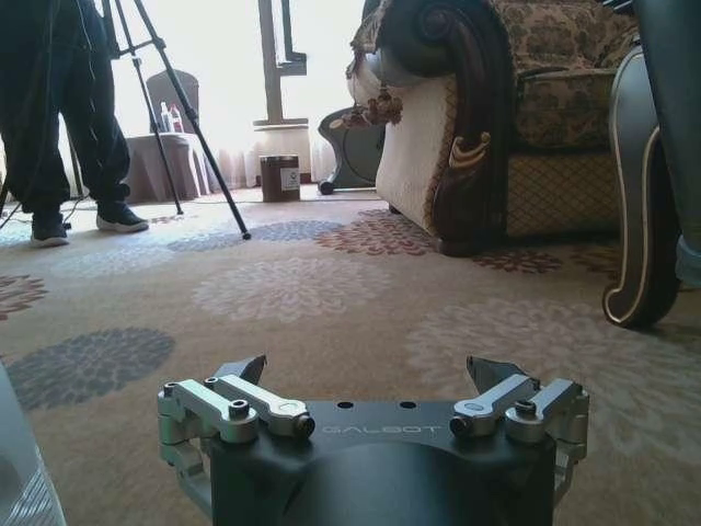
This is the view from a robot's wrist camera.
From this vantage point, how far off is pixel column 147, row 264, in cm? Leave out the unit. 119.9
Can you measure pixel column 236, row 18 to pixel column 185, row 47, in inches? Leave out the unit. 17.0
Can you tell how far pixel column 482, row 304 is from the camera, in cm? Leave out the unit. 79.4
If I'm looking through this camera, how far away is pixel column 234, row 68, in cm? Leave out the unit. 322.4
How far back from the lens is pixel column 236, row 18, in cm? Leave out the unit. 312.5
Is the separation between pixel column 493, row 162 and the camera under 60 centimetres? Nope
